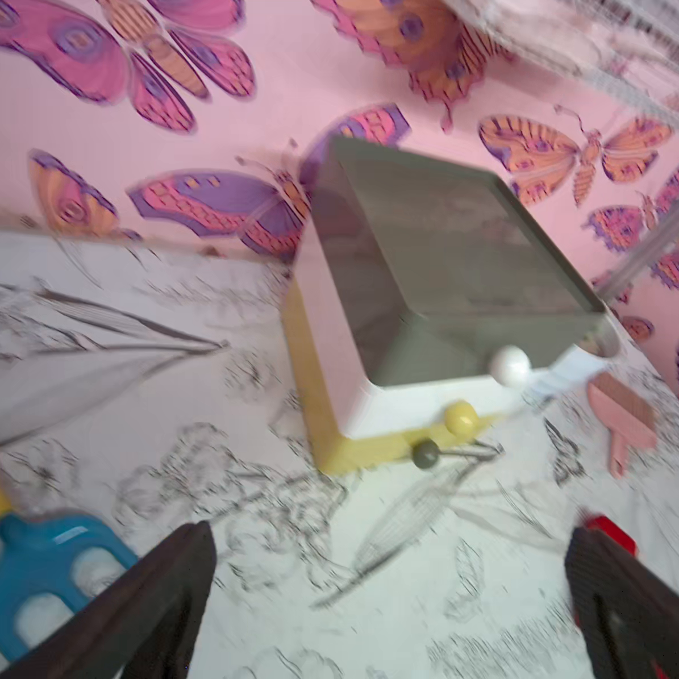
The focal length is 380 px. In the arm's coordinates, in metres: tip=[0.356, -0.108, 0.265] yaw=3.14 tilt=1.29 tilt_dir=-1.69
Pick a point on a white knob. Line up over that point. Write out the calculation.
White knob: pixel (511, 365)
Where the gripper would land: (253, 675)
Offset right in the picture ≈ 0.120 m
Offset up in the picture ≈ 0.149 m
Picture right, in the arm's axes = (cos(yaw), sin(yaw)) = (cos(3.14), sin(3.14)) = (-1.000, 0.002)
Picture up, in the arm's axes = (-sin(yaw), cos(yaw)) = (-0.002, -1.000)
Move = offset right × picture right + offset up × picture up = 0.120 × (-1.000, 0.002) + 0.149 × (-0.002, -1.000) = (-0.120, -0.149) m
New position = tip + move = (0.356, -0.108) + (-0.120, -0.149) = (0.236, -0.257) m
Distance to move = √((-0.120)² + (-0.149)²) = 0.191 m
Lined up already (within 0.02 m)? 0.191 ≥ 0.02, so no
